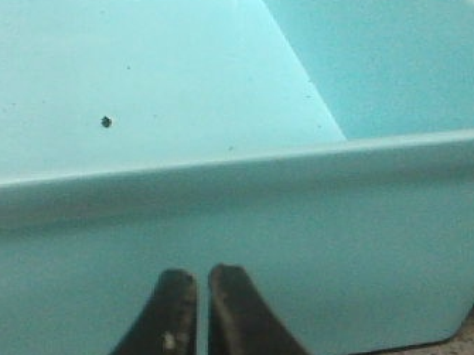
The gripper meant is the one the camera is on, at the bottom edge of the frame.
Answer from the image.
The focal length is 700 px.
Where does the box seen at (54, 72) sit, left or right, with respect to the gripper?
left
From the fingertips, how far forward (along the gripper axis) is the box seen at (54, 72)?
~0.259 m
